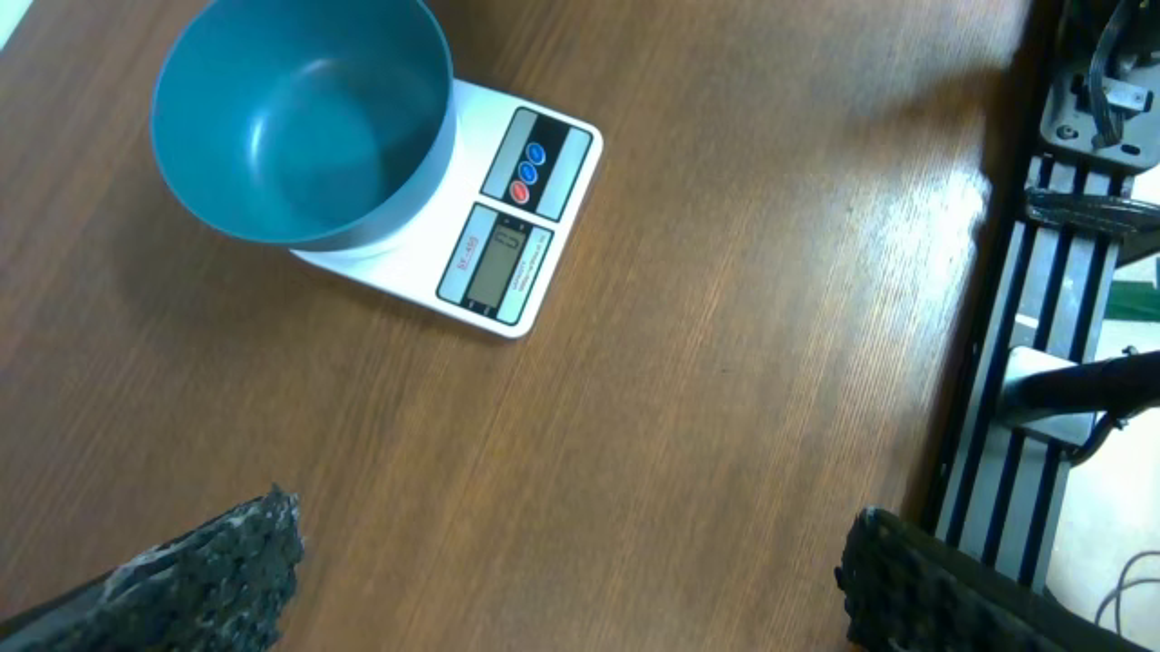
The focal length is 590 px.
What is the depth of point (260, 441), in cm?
38.0
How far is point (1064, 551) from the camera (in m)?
0.328
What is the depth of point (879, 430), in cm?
35.6
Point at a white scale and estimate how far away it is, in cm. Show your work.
Pixel: (468, 261)
Opposite edges: (411, 299), (490, 91)
Apparent span = √((490 - 411)² + (299 - 91)²) = 222 px
True span ≈ 15.1 cm
Distance from the camera = focal length · true span / apparent span = 590 · 15.1 / 222 = 40.1 cm
